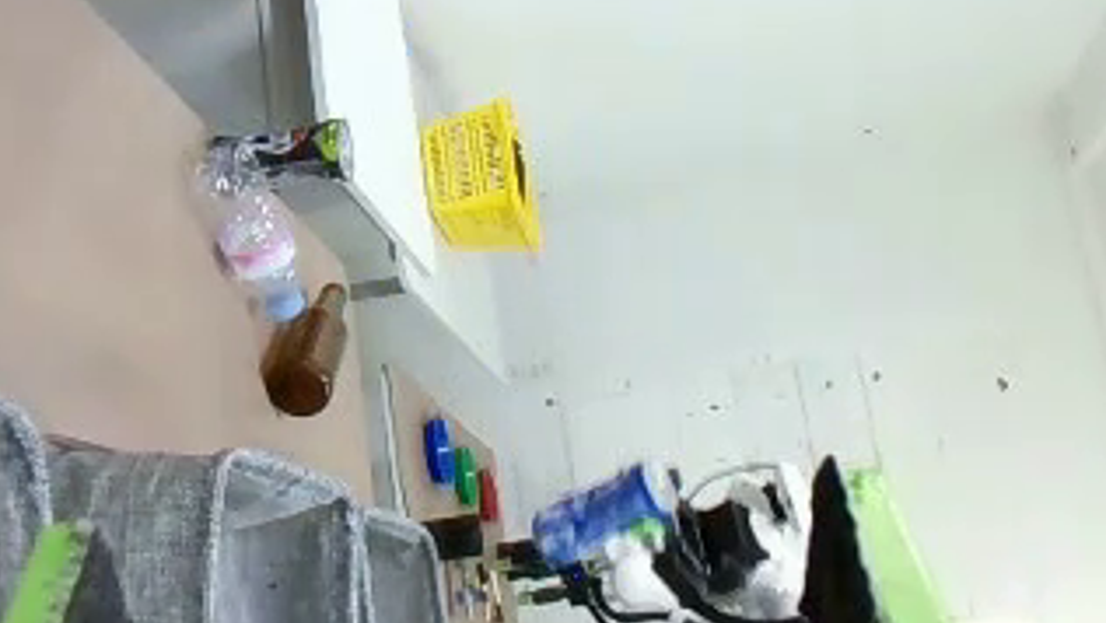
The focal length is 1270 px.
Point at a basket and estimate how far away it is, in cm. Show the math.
Pixel: (470, 152)
Opposite edges: (461, 116), (494, 248)
Span in the image = sqrt((494 - 461)**2 + (248 - 116)**2) = 136 px
Physical span ~ 27.4 cm
Distance from the camera = focal length * physical span / span in the image = 1270 * 27.4 / 136 = 255.9 cm
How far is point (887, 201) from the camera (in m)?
3.761
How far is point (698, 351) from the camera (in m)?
3.860
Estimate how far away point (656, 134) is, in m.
3.636
